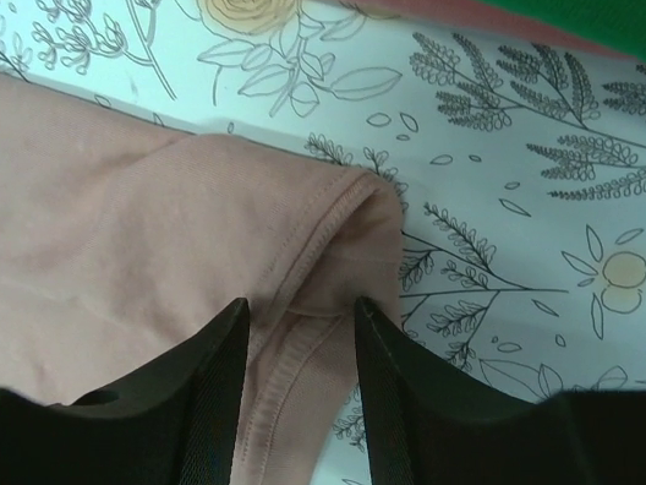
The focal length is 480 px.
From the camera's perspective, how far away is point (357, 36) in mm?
136

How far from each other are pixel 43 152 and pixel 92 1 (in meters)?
0.054

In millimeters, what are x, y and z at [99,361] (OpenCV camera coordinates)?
(-89, 47, 186)

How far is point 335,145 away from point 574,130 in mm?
64

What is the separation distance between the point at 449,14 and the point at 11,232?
173mm

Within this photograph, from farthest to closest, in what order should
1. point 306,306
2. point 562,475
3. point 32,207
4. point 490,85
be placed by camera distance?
point 32,207 → point 306,306 → point 490,85 → point 562,475

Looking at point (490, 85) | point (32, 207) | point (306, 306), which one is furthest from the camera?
point (32, 207)

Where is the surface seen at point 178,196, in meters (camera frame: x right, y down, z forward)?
(-0.047, -0.015, 0.153)

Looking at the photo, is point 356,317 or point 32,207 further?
point 32,207

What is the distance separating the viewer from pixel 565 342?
0.460 ft

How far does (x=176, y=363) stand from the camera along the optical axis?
9.1cm

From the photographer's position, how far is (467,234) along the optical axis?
0.141 metres

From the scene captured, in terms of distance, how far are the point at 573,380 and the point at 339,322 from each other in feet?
0.232

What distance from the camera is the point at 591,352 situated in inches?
5.46

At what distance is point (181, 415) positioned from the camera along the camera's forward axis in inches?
2.66

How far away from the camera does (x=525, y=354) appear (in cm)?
14.4

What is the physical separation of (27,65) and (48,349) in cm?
11.1

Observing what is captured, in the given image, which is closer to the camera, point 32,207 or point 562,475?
point 562,475

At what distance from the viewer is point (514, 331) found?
0.471 ft

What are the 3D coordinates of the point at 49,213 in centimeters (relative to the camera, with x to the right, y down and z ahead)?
(-10.2, -1.1, 17.4)

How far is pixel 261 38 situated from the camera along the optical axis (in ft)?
0.472

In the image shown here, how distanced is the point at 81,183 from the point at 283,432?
0.372 ft
